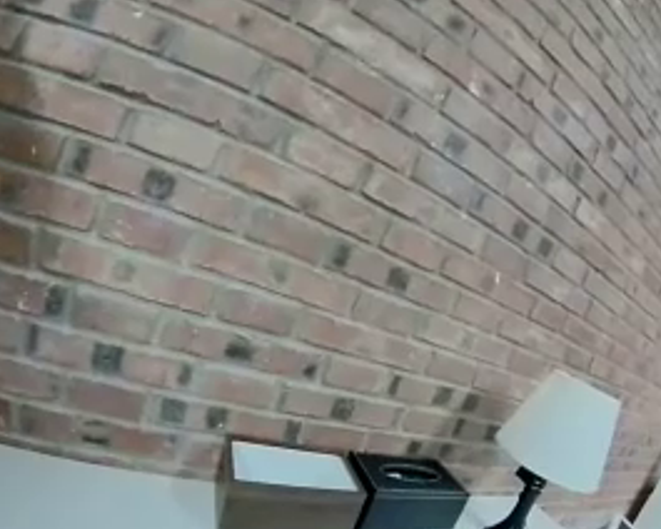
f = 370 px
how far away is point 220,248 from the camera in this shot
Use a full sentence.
The range from the camera to point 220,248 is 53 cm.
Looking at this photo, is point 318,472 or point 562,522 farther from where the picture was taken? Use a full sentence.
Of point 318,472 and point 562,522, the one farther from the camera is point 562,522.
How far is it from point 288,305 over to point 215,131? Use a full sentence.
The estimated distance from point 215,131 to point 288,305 is 26 cm.
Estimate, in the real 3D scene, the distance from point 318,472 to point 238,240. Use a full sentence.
Point 318,472 and point 238,240 sit about 36 cm from each other.
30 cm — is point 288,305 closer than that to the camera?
nope
